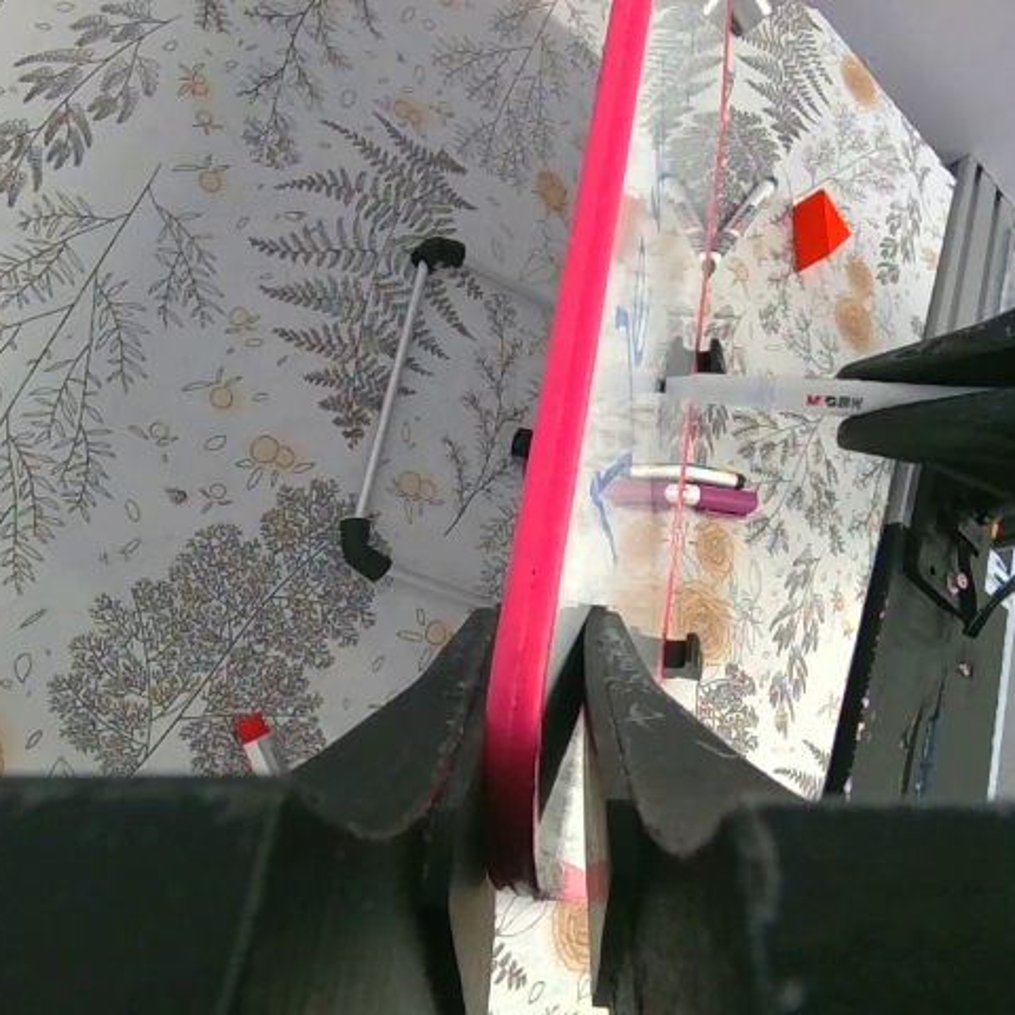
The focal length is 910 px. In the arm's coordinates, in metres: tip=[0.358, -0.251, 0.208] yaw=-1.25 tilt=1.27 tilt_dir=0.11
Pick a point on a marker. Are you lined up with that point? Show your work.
Marker: pixel (717, 497)
Where the gripper would land if lowered vertically: (215, 731)
Error right in the image ≈ 0.232 m
Error up in the image ≈ 0.130 m
Image right, in the arm's axes = (cos(yaw), sin(yaw)) = (cos(-1.25), sin(-1.25)) = (0.315, -0.949)
Image up, in the arm's axes = (-sin(yaw), cos(yaw)) = (0.949, 0.315)
Move = error right × image right + error up × image up = 0.232 × (0.315, -0.949) + 0.130 × (0.949, 0.315) = (0.196, -0.179) m
Goal = tip + move = (0.358, -0.251) + (0.196, -0.179) = (0.554, -0.430) m
Distance to move = √(0.196² + (-0.179)²) = 0.265 m
Lined up (within 0.02 m)? 0.265 ≥ 0.02, so no
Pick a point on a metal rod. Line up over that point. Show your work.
Metal rod: pixel (419, 280)
Where the gripper would land if lowered vertically: (215, 731)
Error right in the image ≈ 0.060 m
Error up in the image ≈ 0.194 m
Image right, in the arm's axes = (cos(yaw), sin(yaw)) = (cos(-1.25), sin(-1.25)) = (0.315, -0.949)
Image up, in the arm's axes = (-sin(yaw), cos(yaw)) = (0.949, 0.315)
Move = error right × image right + error up × image up = 0.060 × (0.315, -0.949) + 0.194 × (0.949, 0.315) = (0.203, 0.004) m
Goal = tip + move = (0.358, -0.251) + (0.203, 0.004) = (0.561, -0.247) m
Distance to move = √(0.203² + 0.004²) = 0.203 m
Lined up to begin with (within 0.02 m)? 0.203 ≥ 0.02, so no
